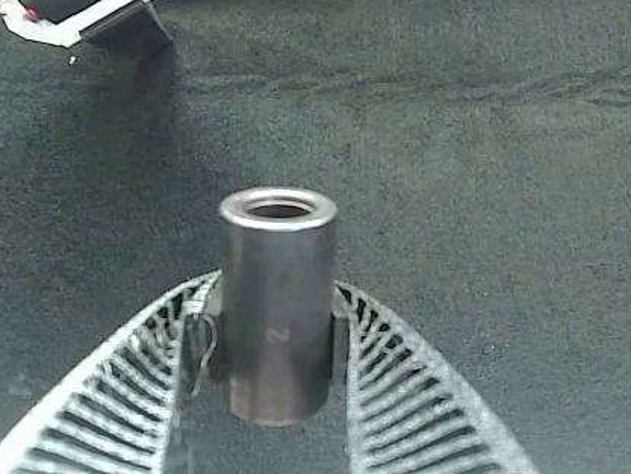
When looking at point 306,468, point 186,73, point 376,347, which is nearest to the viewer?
point 376,347

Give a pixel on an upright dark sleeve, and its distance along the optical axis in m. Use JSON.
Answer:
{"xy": [279, 299], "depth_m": 0.114}

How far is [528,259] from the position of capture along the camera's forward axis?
10.83 inches

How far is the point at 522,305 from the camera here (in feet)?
0.886

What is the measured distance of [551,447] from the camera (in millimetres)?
255

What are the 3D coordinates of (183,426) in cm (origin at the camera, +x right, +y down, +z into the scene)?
(-1.9, 2.7, 9.8)

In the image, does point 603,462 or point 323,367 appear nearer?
point 323,367

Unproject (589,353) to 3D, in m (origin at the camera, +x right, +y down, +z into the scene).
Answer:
(0.102, 0.043, 0.265)

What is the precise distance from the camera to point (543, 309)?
27.0cm

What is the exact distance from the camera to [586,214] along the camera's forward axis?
0.923ft

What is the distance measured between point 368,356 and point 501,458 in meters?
0.028

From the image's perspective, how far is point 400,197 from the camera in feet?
0.921

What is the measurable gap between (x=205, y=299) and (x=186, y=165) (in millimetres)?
166

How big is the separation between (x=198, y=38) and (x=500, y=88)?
0.132 meters

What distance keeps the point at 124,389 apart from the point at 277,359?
27 mm

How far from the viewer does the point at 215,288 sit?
0.418ft

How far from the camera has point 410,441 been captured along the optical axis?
9.3 cm

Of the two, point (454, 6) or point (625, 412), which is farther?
point (454, 6)
